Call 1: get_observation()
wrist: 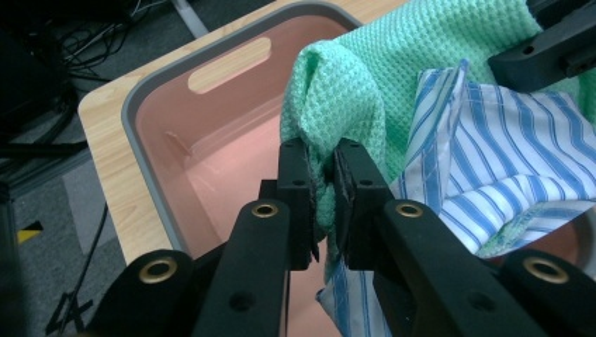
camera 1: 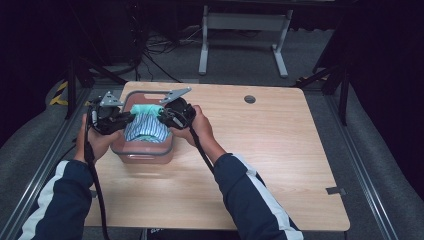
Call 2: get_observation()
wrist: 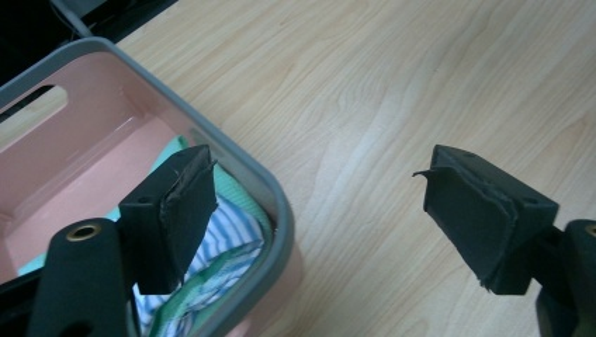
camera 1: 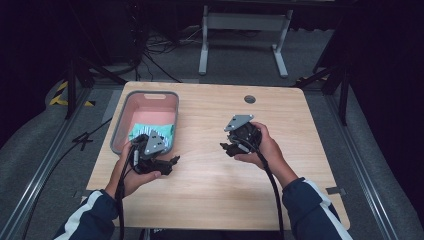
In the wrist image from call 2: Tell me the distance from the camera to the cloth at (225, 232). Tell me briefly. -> About 196 millimeters.
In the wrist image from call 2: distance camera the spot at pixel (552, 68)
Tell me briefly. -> 254 millimeters from the camera.
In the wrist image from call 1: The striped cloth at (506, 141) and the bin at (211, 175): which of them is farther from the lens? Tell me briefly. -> That's the bin.
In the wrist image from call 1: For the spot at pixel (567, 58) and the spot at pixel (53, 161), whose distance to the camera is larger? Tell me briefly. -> That would be the spot at pixel (53, 161).
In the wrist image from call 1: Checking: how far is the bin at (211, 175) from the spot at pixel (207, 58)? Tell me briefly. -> About 104 millimeters, straight-line.
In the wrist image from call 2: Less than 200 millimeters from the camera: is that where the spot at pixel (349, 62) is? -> No
